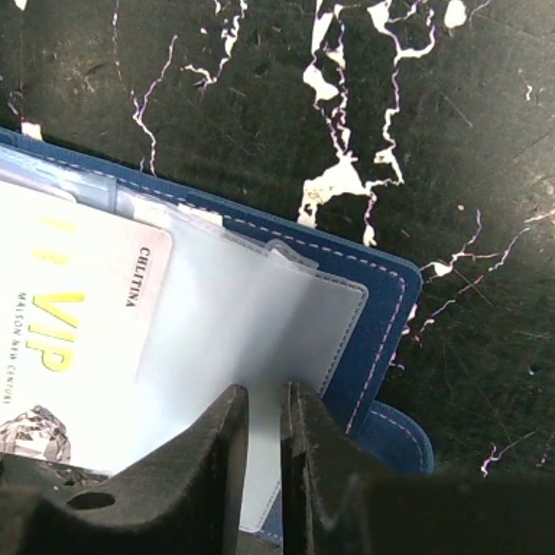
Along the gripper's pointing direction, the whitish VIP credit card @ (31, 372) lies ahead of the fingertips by 0.9 cm.
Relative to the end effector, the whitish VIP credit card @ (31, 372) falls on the left.
